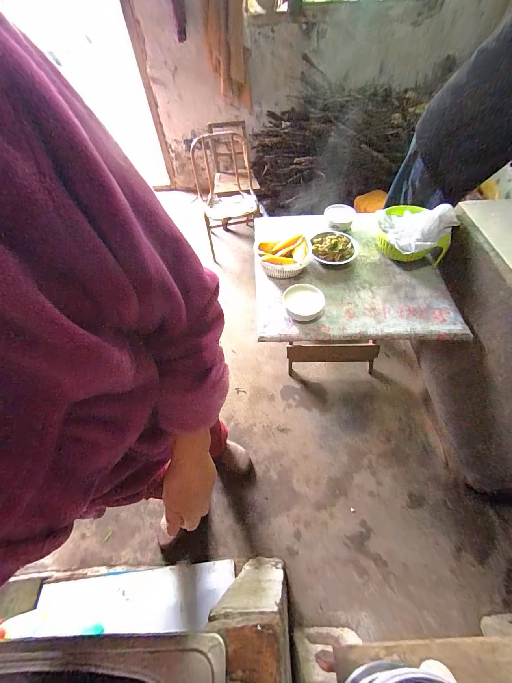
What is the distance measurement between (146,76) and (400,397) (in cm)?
249.0

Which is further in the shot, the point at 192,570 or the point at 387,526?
the point at 387,526

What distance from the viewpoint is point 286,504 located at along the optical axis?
1.062m

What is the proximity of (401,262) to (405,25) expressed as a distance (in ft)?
5.122

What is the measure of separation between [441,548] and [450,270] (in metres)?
1.013

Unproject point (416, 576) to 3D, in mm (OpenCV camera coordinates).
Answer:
(566, 828, 958)

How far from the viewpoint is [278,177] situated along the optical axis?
1836 millimetres

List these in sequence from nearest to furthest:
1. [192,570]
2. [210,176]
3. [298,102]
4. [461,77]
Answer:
[192,570] < [461,77] < [298,102] < [210,176]

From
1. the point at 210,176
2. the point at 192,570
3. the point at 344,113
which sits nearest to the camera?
the point at 192,570

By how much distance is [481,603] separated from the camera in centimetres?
91.6

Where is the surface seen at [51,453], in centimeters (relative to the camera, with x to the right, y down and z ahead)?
(-13.3, 7.3, 17.7)

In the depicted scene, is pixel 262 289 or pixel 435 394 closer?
pixel 262 289

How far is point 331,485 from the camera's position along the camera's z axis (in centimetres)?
109.1

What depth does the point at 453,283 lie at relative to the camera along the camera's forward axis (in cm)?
94.5

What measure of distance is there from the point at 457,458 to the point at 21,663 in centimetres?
136.1

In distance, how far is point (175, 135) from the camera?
6.539 ft

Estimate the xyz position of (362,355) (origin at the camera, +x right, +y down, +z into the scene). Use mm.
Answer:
(522, 70, 1330)

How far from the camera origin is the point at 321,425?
123.0cm

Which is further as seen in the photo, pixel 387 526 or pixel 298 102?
pixel 298 102

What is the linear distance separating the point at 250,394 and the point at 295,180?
141.9 cm

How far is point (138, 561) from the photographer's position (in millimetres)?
958

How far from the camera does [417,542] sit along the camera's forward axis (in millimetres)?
1011

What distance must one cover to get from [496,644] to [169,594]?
804 millimetres
